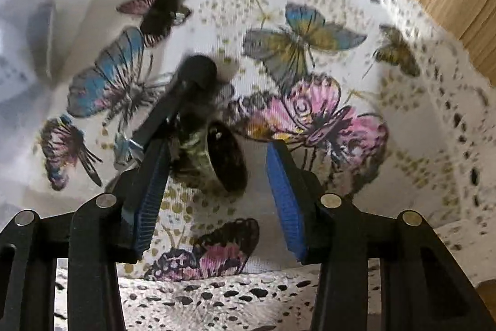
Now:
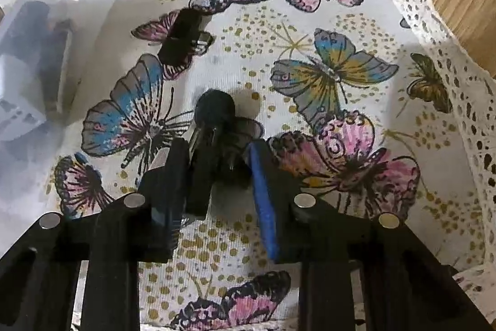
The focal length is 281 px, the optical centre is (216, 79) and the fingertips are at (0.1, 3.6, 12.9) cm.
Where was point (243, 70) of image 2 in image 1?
[217, 38]
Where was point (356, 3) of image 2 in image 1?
out of view
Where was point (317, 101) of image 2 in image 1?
[286, 65]
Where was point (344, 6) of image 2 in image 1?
out of view
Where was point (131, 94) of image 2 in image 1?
[114, 62]
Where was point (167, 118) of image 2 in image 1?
[145, 81]
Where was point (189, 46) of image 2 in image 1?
[168, 19]
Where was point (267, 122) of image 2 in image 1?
[238, 83]
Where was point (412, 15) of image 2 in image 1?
out of view
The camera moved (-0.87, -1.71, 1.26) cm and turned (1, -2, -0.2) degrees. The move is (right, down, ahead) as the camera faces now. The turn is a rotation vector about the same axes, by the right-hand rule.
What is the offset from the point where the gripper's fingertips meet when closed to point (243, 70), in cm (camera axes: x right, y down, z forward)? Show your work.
Same point in image 1: (217, 38)
Lens distortion: small
Without the rotation = (217, 38) rotated by (-1, 2, 0.2) degrees = (227, 43)
Disparity in y = 43 - 70 = -27 px
Pixels from centre = 43 - 79 = -36 px
Depth = (focal length × move down - pixels from centre × move ahead) / disparity = (281 × (-1.71) - (-36) × 1.26) / (-27) = (-480.51 - (-45.36)) / (-27) = -435.15 / (-27) = 16.1 cm
Right of the camera = (x - centre x) × depth / focal length = (243 - 216) × 16.1 / 281 = 1.5 cm
Down from the camera = (y - centre y) × depth / focal length = (70 - 79) × 16.1 / 281 = -0.5 cm
From the fingertips = (right, down, depth) - fingertips = (1.5, -0.5, 16.1) - (0.1, 3.6, 12.9) = (1.4, -4.1, 3.2) cm
Between the fingers? no
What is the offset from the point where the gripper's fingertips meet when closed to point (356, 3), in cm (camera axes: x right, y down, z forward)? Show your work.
Same point in image 1: out of view, so can't triangulate
Depth by eye ≈ 18.1 cm
Right of the camera ≈ 10.2 cm
Down from the camera ≈ -5.5 cm
From the fingertips = (right, down, depth) - fingertips = (10.2, -5.5, 18.1) - (0.1, 3.6, 12.9) = (10.1, -9.1, 5.2) cm
Between the fingers? no
